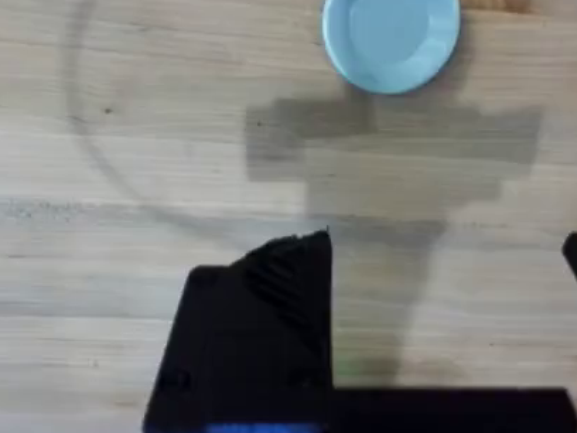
[request] How far does point (68, 280) lie from the point of view of this shot? (in centimeters) Just the number.
[reply] 37.3
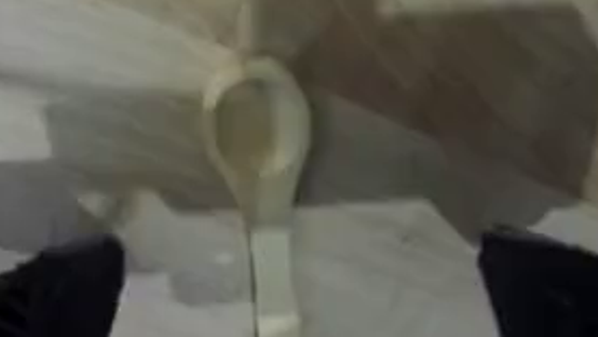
[request] How far does point (206, 104) lie from the point of view of this shot? (in centimeters) Just the number.
[reply] 18.0
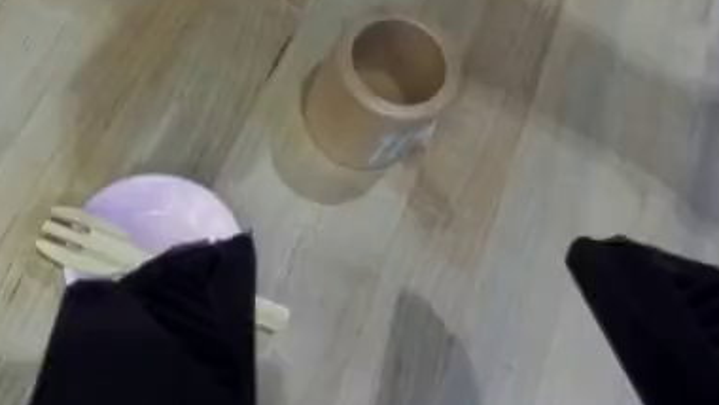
[request] How far does point (296, 214) lie from the point of view of this shot? (in centimeters) Just the number.
[reply] 33.3
